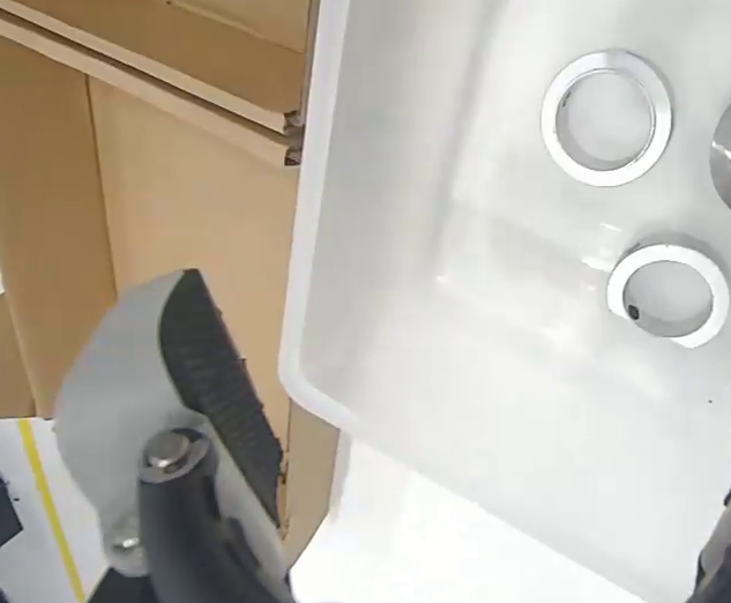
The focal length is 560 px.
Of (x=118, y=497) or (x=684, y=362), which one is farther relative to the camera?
(x=684, y=362)

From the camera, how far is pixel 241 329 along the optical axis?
1.284ft

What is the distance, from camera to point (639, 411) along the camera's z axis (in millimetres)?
249

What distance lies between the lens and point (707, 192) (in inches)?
7.53

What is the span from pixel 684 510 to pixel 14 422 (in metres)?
3.164

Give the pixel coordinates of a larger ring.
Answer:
(549, 123)

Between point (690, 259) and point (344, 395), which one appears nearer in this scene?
point (690, 259)

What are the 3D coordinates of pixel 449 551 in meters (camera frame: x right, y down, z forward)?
(0.058, 0.176, 0.383)

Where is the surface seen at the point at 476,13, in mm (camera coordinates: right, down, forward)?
(43, -115, 213)

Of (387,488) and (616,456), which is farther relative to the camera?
(387,488)

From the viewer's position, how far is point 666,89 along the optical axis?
185 millimetres

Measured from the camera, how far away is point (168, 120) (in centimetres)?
33.8

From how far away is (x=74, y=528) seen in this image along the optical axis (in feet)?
10.199

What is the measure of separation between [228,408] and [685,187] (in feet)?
0.608

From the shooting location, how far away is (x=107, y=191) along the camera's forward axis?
0.404m

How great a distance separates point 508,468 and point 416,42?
180 mm

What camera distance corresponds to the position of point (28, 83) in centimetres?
34.4

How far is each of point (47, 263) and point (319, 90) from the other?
1.060 feet

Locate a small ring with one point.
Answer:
(720,298)
